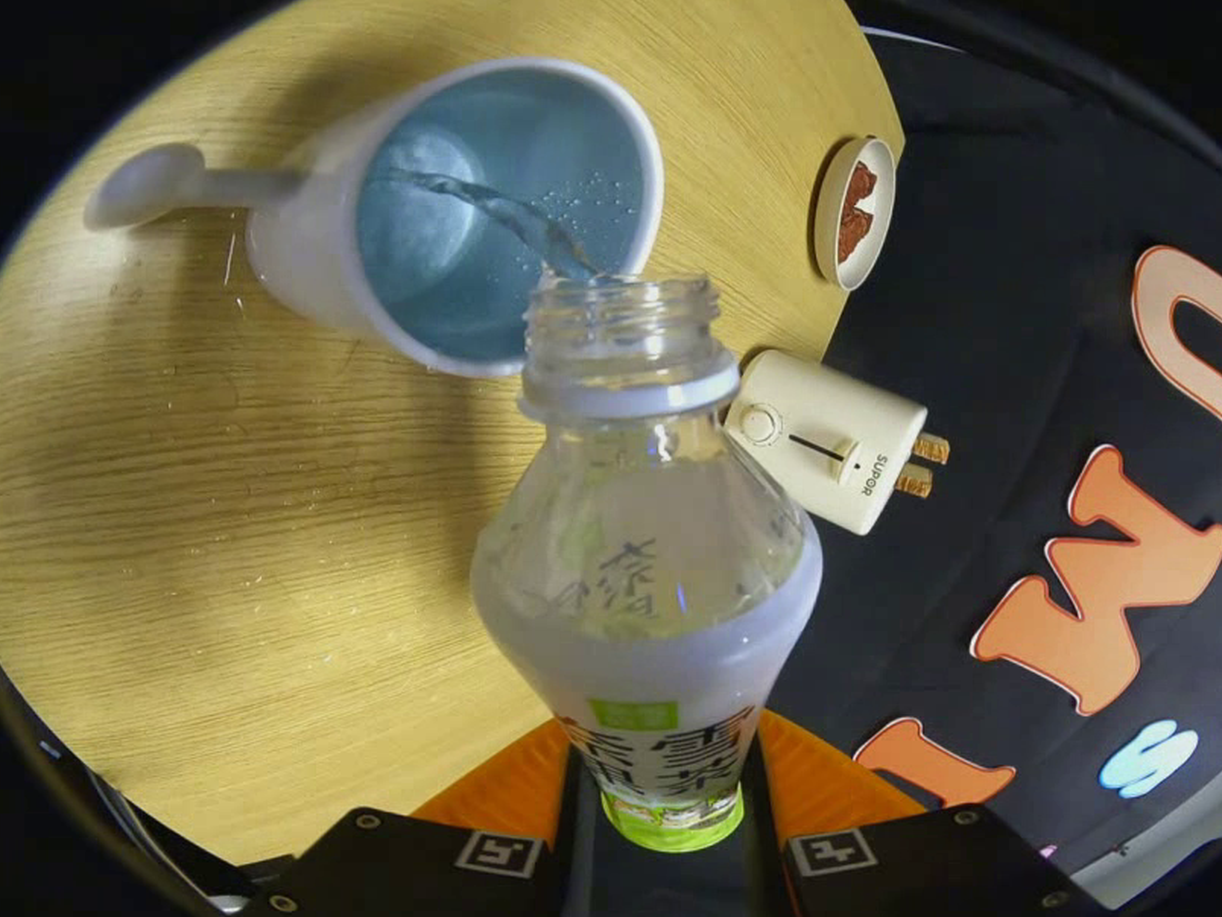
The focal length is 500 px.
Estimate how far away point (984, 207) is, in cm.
46.1
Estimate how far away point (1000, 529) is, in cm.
52.4
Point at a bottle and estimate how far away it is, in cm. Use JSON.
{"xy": [646, 551], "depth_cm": 6.6}
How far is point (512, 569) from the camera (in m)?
0.07
